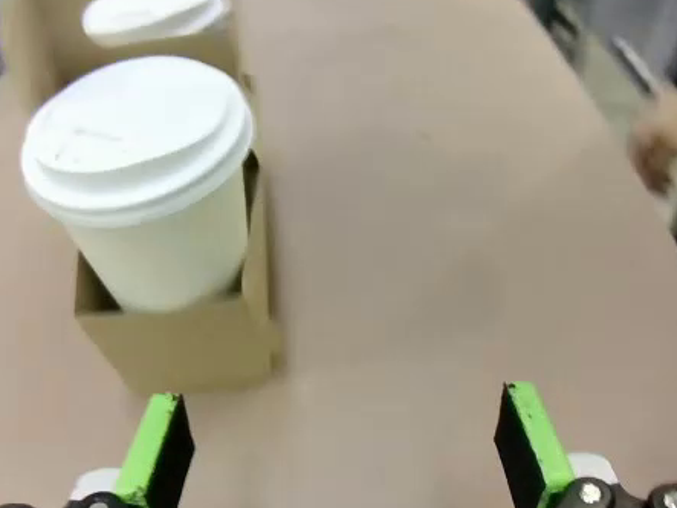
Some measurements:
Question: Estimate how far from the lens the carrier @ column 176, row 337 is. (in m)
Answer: 0.258 meters

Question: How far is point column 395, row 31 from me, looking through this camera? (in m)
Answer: 0.544 meters

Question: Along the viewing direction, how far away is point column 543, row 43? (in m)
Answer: 0.538 meters

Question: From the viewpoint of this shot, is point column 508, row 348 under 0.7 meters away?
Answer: Yes

